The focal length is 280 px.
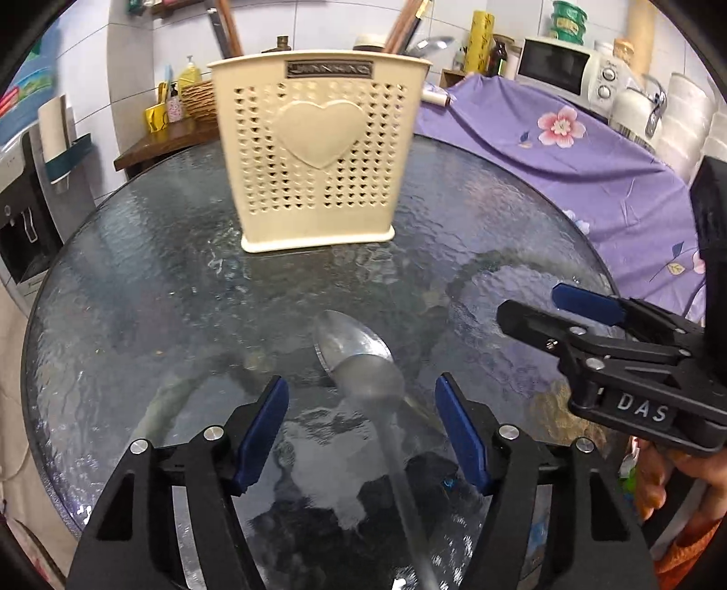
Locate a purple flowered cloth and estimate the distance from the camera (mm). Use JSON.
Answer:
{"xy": [568, 154], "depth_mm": 526}

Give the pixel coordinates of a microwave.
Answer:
(568, 68)

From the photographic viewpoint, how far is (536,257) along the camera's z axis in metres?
0.26

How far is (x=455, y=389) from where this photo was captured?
9.4 cm

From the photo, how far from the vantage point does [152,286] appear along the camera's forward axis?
0.19 meters

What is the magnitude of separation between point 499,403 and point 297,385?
122mm

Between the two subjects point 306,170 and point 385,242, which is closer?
point 306,170

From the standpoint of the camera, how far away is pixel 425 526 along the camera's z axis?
0.10 metres

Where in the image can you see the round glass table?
[136, 281]

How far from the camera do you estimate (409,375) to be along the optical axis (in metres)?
0.16

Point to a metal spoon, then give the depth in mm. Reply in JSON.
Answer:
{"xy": [363, 367], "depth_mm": 157}

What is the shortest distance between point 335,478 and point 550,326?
4.88 inches

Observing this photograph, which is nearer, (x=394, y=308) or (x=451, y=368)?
(x=451, y=368)

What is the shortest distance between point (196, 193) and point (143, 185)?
0.16 meters

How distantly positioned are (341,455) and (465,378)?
0.288 feet

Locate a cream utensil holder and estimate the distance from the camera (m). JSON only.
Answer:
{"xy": [318, 149], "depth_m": 0.164}

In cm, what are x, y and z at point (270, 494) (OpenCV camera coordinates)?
(-4.5, 9.3, 10.8)

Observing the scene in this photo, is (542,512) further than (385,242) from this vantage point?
No

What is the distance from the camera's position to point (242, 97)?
122 millimetres

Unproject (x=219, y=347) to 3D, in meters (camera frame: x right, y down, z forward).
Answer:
(-0.091, 0.027, 0.159)

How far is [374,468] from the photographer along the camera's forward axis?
123 mm

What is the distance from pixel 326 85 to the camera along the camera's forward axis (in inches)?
5.08
